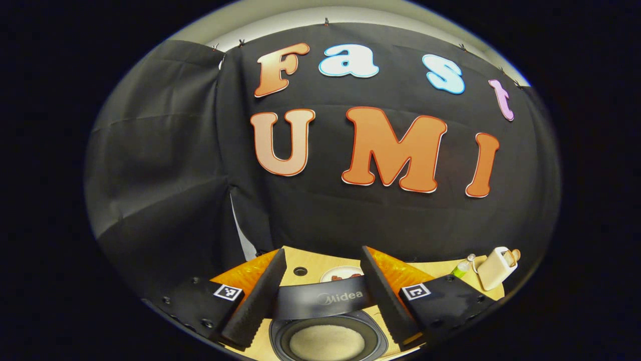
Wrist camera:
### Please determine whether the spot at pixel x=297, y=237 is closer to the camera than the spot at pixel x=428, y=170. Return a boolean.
false

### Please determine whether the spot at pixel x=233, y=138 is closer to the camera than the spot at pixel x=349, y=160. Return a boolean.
false

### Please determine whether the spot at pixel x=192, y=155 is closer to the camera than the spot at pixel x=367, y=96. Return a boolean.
false

